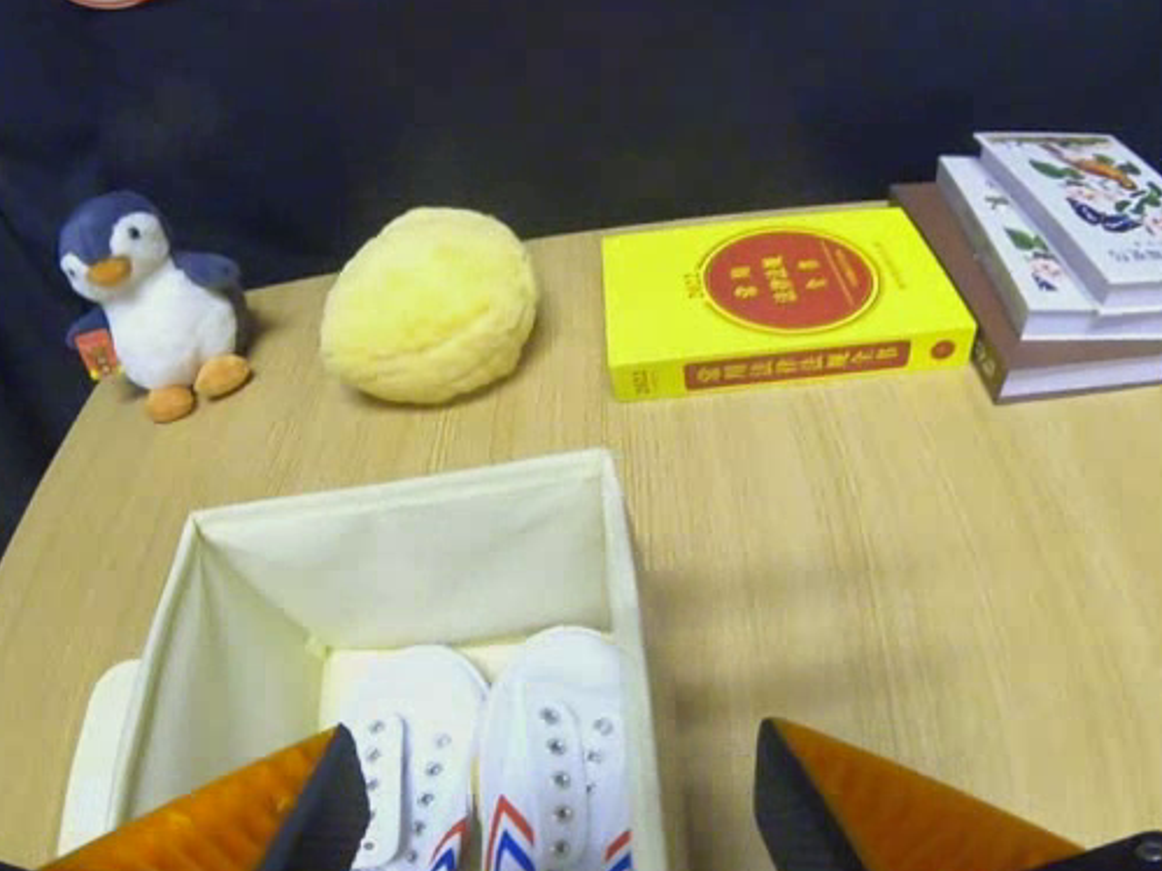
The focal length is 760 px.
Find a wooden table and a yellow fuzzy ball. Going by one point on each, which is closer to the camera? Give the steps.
Wooden table: pixel (1016, 590), depth ≈ 36.6 cm
Yellow fuzzy ball: pixel (429, 306), depth ≈ 50.9 cm
Compare the depths: 36.6 < 50.9
Closer to the camera: wooden table
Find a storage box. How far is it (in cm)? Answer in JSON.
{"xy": [399, 555], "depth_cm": 31.9}
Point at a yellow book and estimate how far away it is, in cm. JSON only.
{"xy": [783, 299], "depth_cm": 53.0}
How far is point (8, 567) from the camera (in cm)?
54.5
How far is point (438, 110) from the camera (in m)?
0.71
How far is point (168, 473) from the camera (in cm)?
58.9
